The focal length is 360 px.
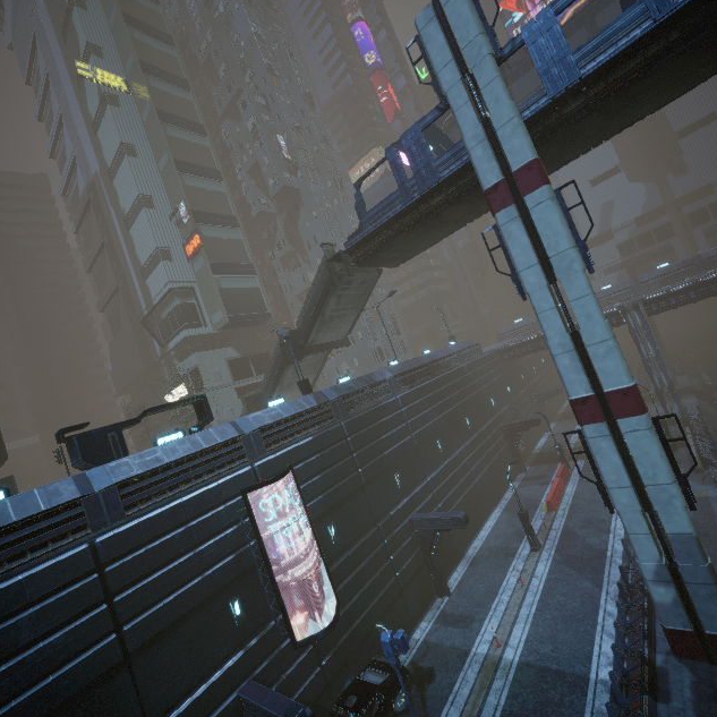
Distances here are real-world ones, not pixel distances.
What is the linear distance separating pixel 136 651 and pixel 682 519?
61.3 ft

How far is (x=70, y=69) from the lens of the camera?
4226cm

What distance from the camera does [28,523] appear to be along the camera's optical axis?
10.9 metres

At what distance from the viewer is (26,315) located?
7264cm

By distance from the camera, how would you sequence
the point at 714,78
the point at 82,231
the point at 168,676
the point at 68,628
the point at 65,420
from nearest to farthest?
the point at 68,628, the point at 168,676, the point at 82,231, the point at 714,78, the point at 65,420

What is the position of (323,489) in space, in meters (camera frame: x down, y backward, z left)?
(6.59, -18.21, 1.76)

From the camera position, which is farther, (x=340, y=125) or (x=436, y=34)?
(x=340, y=125)

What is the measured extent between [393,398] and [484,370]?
1640 centimetres

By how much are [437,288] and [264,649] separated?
67.6 meters

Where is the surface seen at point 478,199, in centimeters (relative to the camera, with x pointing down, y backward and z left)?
(-795, -1815, -602)

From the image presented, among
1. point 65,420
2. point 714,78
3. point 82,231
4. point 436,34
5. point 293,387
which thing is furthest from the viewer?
point 65,420

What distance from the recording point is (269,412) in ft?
60.3

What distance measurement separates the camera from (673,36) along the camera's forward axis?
11737mm

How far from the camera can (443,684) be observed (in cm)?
1596

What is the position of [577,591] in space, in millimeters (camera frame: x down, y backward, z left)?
(11782, -18350, -11048)

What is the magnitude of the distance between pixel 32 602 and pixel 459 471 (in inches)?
968

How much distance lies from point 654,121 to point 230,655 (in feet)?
366

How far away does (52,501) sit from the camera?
11.4m

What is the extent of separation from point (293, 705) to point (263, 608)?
15.0 ft

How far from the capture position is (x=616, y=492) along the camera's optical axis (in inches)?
540

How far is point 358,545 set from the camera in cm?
1874

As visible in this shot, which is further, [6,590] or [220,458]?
[220,458]

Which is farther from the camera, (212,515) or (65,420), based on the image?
(65,420)
